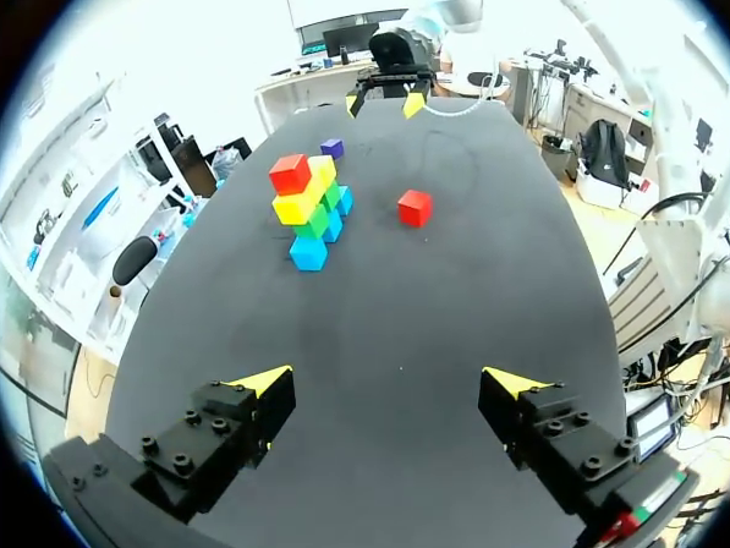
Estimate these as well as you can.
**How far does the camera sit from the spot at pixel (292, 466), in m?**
Close to 0.172 m.

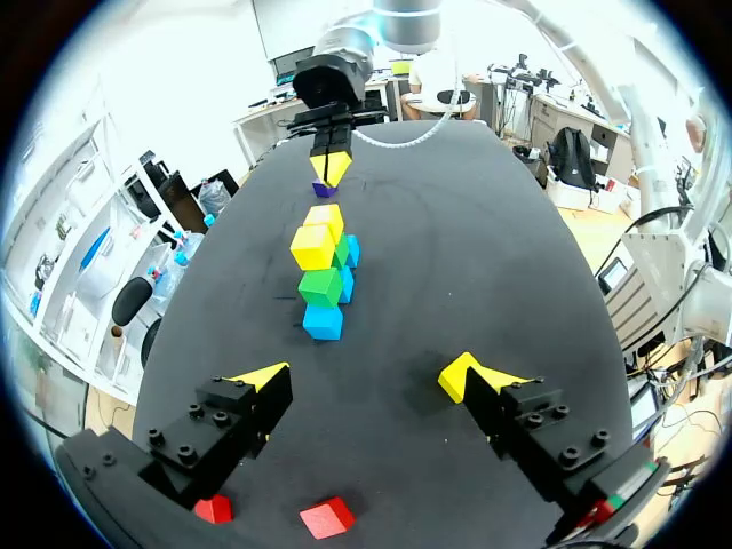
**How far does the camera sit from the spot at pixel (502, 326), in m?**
Close to 0.224 m.

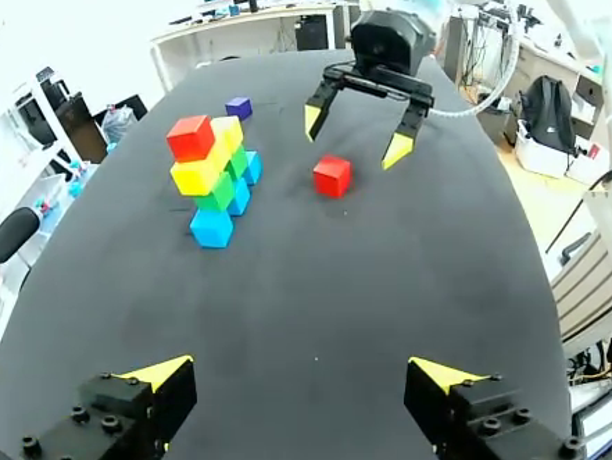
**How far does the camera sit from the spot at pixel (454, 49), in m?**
Close to 2.125 m.

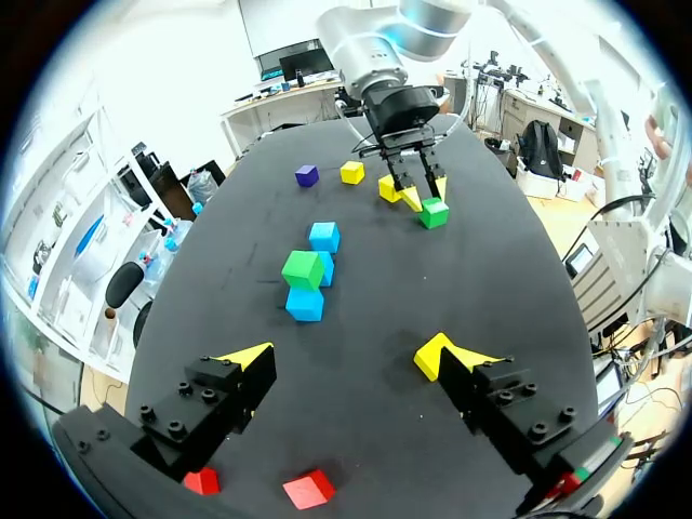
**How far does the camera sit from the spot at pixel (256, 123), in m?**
Close to 2.721 m.

